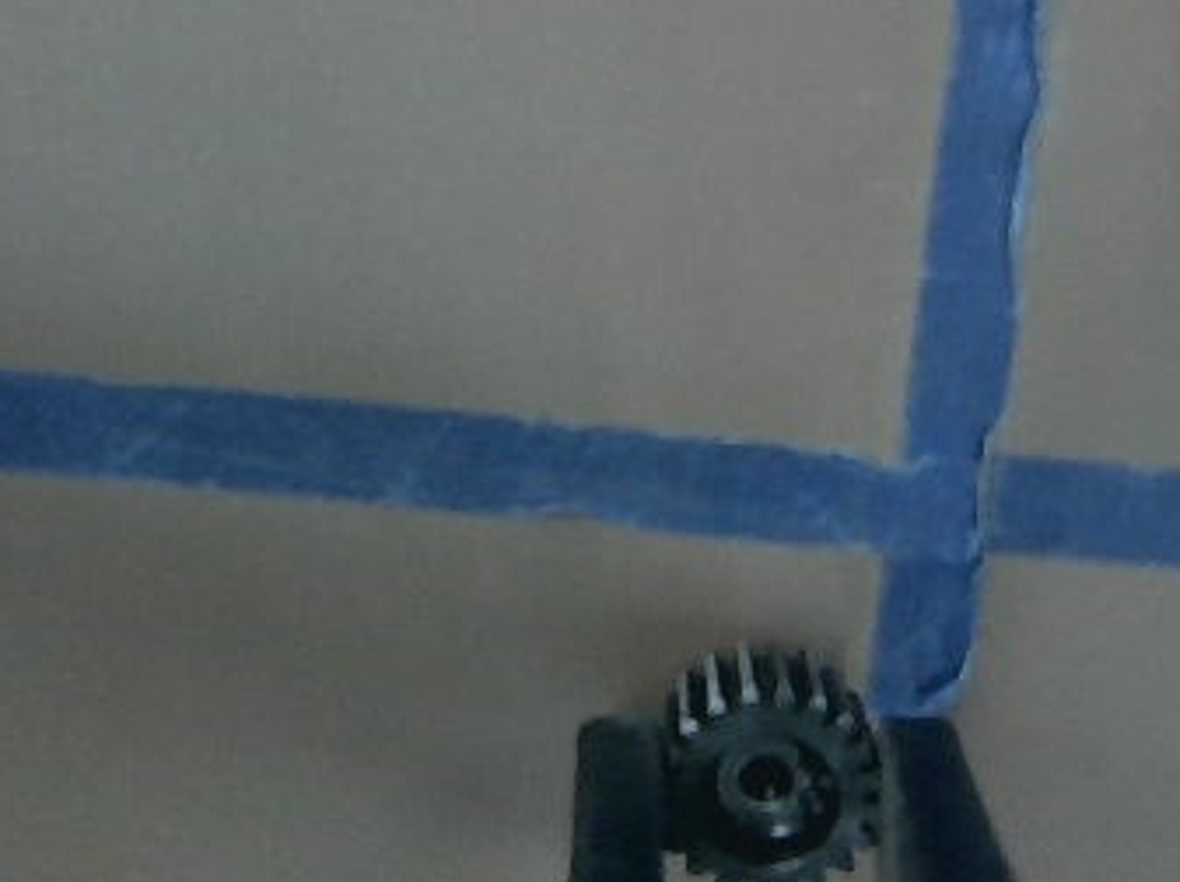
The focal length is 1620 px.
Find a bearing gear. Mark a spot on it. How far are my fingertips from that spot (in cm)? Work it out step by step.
Where the fingertips would meet: at (765, 819), depth ≈ 16.0 cm
Bearing gear: at (775, 754), depth ≈ 15.2 cm
Ahead = object depth - fingertip depth = 15.2 - 16.0 = -0.8 cm
Right of the fingertips ≈ 0.0 cm
Down from the fingertips ≈ -0.9 cm
Straight-line distance = √(ahead² + right² + down²) = √((-0.8)² + 0.0² + (-0.9)²) = 1.2 cm
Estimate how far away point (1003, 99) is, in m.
0.154
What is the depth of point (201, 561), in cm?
15.9
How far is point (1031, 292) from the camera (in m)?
0.157
